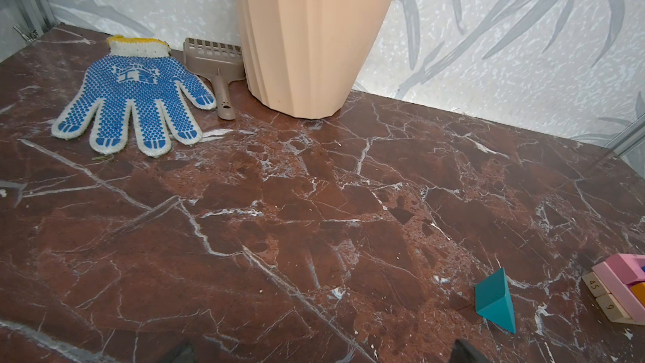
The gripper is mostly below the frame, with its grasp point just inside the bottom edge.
gripper lateral delta to the small scoop at (214, 60):
left by 14.8 cm
the small scoop at (214, 60) ahead of fingertips along the tool axis:
35.6 cm
